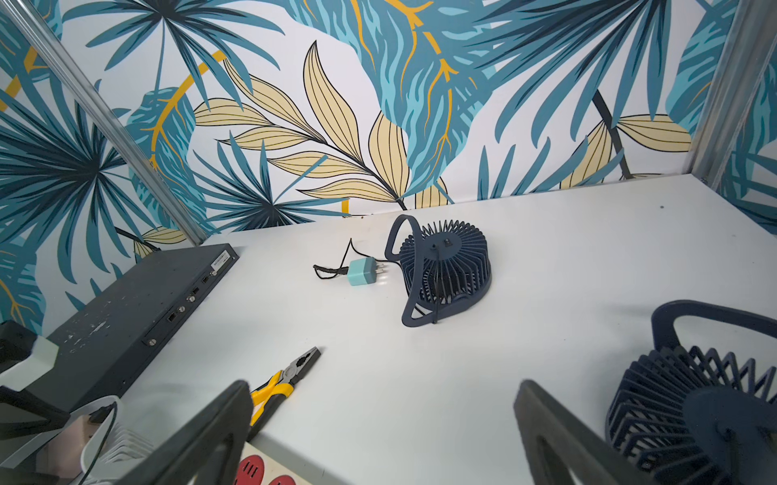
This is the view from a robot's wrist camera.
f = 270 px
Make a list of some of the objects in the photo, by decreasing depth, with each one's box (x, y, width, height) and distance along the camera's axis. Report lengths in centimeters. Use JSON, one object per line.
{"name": "black metal box", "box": [26, 244, 212, 167], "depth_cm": 47.4}
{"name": "light blue power plug", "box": [347, 257, 30, 29], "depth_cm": 46.4}
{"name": "dark blue fan", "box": [385, 215, 106, 112], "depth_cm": 36.7}
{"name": "yellow black pliers", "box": [247, 347, 74, 94], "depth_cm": 34.4}

